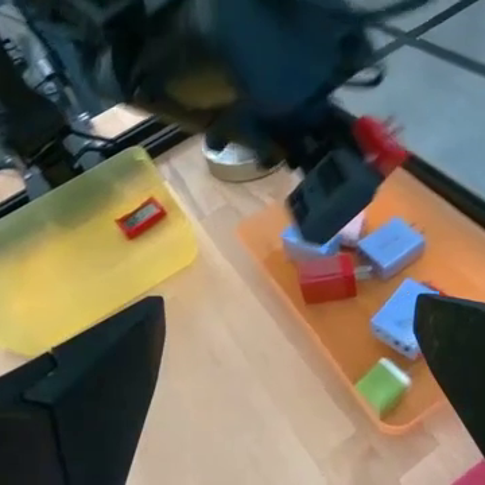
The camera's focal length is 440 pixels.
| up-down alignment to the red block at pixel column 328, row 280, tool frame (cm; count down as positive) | 13.4 |
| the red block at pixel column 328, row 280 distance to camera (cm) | 43.3 |
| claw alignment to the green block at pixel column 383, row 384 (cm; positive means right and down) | [9.9, 18.9] |
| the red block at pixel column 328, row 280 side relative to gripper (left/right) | right |
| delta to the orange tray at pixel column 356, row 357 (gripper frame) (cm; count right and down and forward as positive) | [8.8, 19.7, 25.8] |
